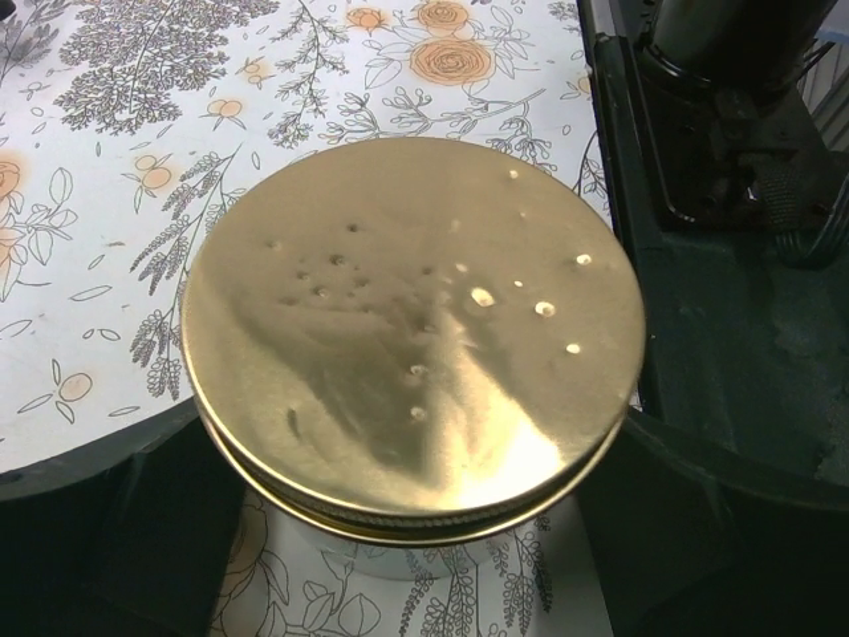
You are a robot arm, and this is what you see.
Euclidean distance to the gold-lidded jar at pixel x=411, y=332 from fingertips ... 64 mm
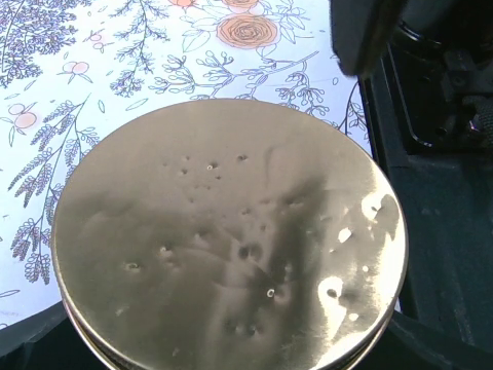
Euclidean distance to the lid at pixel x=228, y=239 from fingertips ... 60 mm
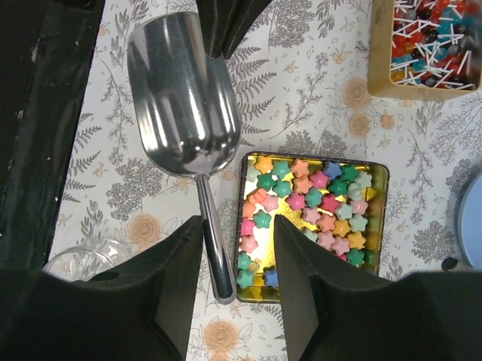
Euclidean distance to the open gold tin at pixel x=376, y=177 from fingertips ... 273 mm
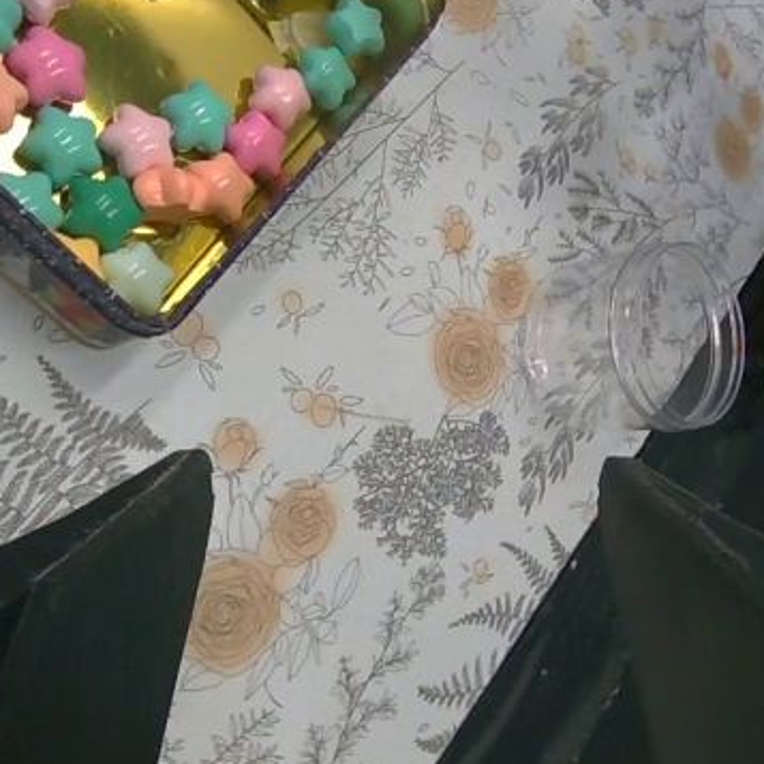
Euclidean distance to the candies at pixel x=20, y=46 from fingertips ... 187 mm
